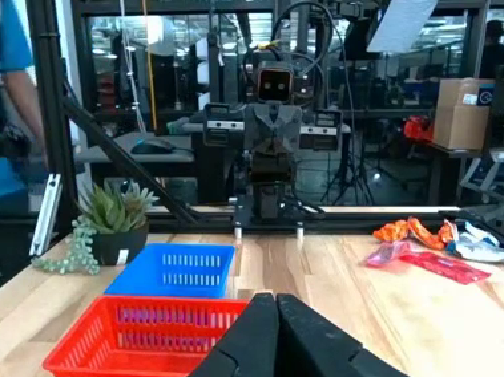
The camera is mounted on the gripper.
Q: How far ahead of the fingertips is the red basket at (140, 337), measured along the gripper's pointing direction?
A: 10.4 in
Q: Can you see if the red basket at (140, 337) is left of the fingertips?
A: Yes
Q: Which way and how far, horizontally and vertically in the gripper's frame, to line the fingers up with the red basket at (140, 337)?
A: Left 4.2 in and down 7.2 in
